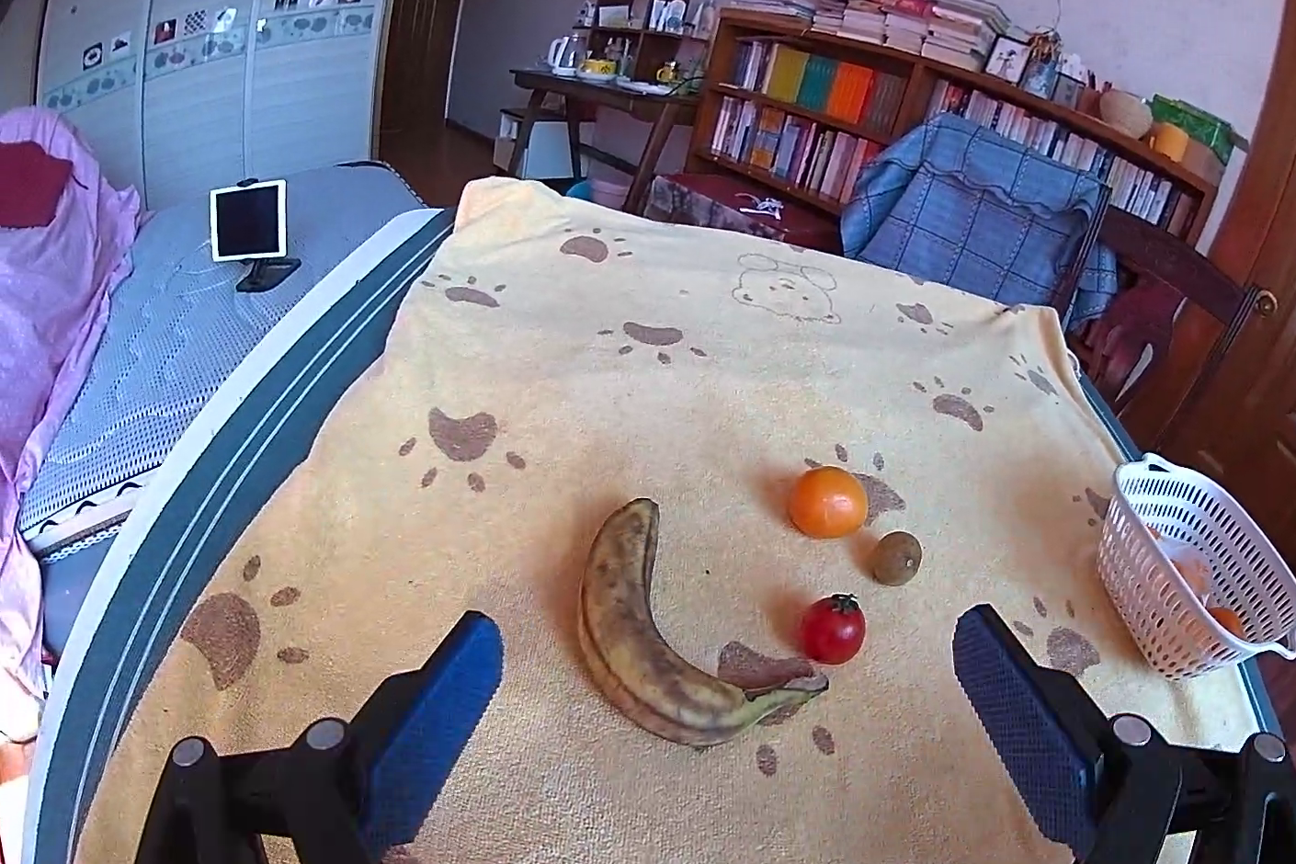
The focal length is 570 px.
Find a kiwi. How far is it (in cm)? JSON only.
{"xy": [896, 556], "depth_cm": 27.3}
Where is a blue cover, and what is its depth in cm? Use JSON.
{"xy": [982, 214], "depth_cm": 109.3}
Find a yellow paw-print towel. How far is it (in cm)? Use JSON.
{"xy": [642, 839], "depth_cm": 16.4}
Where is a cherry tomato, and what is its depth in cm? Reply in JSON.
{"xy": [832, 628], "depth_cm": 22.9}
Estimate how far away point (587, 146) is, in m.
2.662
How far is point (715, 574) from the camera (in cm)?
26.4
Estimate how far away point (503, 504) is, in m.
0.261
